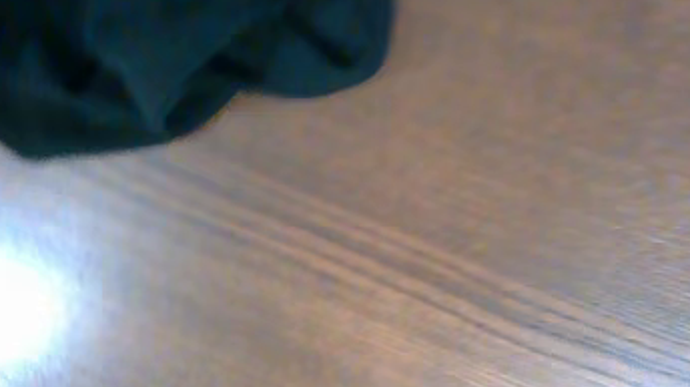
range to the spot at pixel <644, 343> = 29.2 centimetres
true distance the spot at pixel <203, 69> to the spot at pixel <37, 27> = 10.7 centimetres
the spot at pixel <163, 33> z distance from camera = 32.4 centimetres
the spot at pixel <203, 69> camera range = 32.7 centimetres
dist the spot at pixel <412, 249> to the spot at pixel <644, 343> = 11.4 centimetres
